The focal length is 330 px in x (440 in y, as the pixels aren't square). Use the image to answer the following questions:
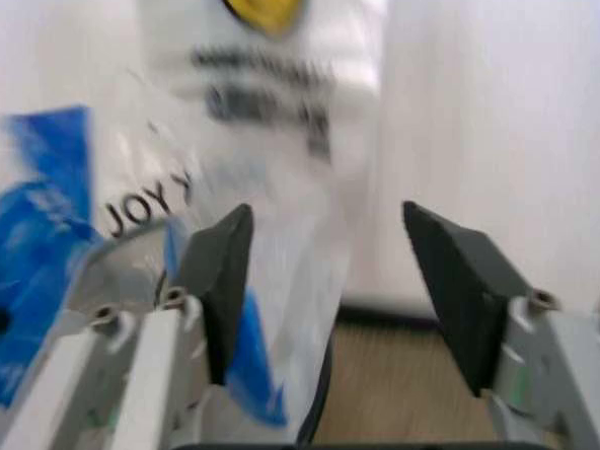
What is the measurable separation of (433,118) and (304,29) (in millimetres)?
208

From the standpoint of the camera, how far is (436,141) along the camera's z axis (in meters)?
0.46

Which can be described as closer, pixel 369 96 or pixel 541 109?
pixel 369 96

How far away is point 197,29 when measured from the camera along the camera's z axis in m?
0.38

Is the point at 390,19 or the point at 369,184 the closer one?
the point at 390,19

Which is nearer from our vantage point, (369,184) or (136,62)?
(136,62)

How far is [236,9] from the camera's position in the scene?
0.36m

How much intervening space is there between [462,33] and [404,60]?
6.7cm

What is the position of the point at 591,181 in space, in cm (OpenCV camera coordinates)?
(42.2, -4.7, 47.7)

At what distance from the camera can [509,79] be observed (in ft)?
1.36

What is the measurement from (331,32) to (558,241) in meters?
0.41

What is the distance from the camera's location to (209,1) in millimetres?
371

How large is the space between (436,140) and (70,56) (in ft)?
1.62

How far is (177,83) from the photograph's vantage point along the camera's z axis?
1.351 feet

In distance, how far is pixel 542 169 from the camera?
0.48 meters

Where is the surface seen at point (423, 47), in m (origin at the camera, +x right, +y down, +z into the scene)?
(0.148, -0.161, 0.396)

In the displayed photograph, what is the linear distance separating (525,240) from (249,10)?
0.47 meters

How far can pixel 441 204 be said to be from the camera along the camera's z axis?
0.51m

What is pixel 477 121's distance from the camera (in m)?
0.44

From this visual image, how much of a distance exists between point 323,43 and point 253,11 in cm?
8.7

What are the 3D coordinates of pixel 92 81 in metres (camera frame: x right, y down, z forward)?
(-0.278, -0.144, 0.431)
